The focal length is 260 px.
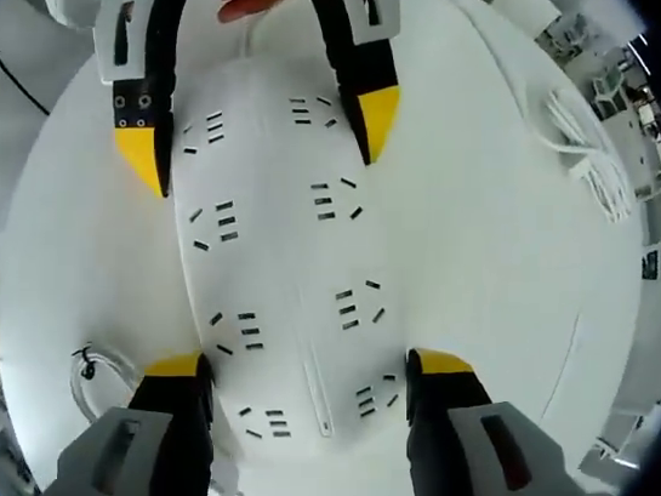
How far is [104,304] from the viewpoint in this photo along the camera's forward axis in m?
0.107

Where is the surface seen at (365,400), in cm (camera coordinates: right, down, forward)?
(1.6, 6.6, 9.7)

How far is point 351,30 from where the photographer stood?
0.076m

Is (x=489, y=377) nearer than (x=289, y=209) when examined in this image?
No

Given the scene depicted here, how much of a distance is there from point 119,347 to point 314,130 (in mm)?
166

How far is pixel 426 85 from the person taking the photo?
155mm

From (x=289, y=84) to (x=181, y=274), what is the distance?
0.116 metres

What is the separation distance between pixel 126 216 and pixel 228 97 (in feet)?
0.295

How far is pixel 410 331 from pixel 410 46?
21.8 cm

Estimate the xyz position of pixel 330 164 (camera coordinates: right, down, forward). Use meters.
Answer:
(0.000, -0.038, 0.112)

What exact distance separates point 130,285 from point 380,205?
149 mm

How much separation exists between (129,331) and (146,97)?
125 millimetres

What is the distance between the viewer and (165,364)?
0.253 feet

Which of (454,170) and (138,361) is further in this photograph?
(454,170)

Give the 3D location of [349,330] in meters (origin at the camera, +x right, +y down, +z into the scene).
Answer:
(0.008, 0.034, 0.102)

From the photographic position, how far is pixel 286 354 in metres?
0.094

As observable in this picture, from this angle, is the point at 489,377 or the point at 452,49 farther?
the point at 452,49

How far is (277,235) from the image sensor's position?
99 millimetres

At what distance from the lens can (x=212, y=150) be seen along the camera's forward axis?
10.2cm

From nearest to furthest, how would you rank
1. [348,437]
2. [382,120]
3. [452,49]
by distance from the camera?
1. [348,437]
2. [382,120]
3. [452,49]

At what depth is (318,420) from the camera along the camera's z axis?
9.0 centimetres

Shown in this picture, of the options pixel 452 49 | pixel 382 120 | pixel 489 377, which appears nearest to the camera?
pixel 382 120

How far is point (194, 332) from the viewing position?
116 mm
